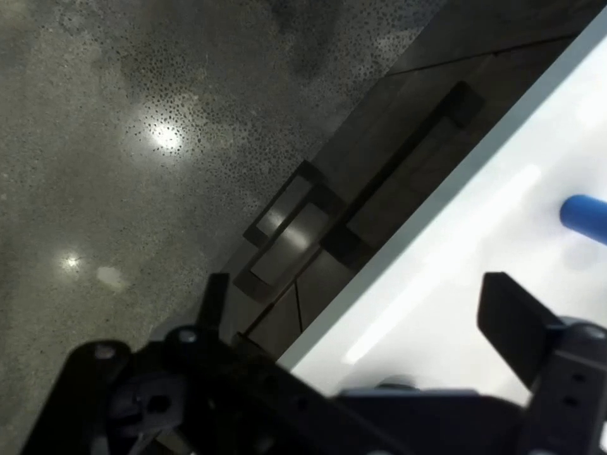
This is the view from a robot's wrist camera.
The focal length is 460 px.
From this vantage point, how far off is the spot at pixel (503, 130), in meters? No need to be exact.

0.39 meters.

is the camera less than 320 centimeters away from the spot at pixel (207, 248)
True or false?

True.

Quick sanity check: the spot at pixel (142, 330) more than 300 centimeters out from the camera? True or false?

False.

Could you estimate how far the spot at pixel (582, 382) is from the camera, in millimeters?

94 millimeters.

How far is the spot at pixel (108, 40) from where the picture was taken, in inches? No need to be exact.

45 inches.

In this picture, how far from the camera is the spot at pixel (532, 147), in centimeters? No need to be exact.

38 centimeters.

